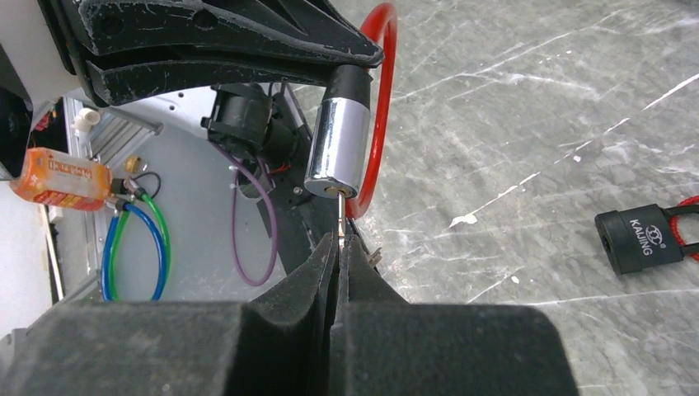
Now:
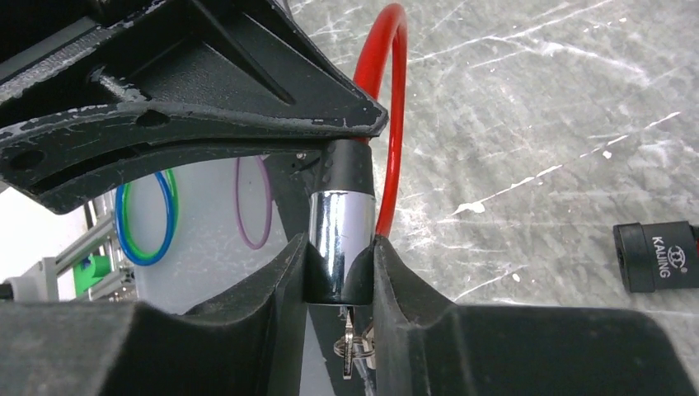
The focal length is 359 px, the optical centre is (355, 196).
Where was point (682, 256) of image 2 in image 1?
[658, 233]
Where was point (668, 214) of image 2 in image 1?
[639, 203]
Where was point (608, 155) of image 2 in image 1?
[578, 159]
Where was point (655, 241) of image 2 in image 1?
[633, 223]
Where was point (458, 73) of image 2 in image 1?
[438, 105]
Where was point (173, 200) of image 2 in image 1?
[166, 249]
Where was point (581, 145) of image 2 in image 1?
[553, 153]
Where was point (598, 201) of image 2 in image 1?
[577, 199]
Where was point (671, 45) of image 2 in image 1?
[610, 67]
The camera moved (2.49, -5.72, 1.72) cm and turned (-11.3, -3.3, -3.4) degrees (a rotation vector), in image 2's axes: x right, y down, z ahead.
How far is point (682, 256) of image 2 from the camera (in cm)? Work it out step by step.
Same point in image 1: (658, 233)
Lens distortion: small
With the camera's turn undone = (658, 233) rotated by (11.3, 3.3, 3.4) degrees = (692, 181)
Disparity in y = 181 - 256 = -75 px
Pixels from centre = 181 - 196 = -15 px
Depth = (focal length · move down - pixels from centre · move ahead) / disparity = (359 · (-5.72) - (-15) · 1.72) / (-75) = (-2053.48 - (-25.8)) / (-75) = -2027.68 / (-75) = 27.0 cm
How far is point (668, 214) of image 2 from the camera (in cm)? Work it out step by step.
Same point in image 1: (639, 203)
Lens distortion: small
With the camera's turn undone = (639, 203) rotated by (11.3, 3.3, 3.4) degrees = (679, 149)
Disparity in y = 149 - 214 = -65 px
Pixels from centre = 149 - 196 = -47 px
Depth = (focal length · move down - pixels from centre · move ahead) / disparity = (359 · (-5.72) - (-47) · 1.72) / (-65) = (-2053.48 - (-80.84)) / (-65) = -1972.64 / (-65) = 30.3 cm
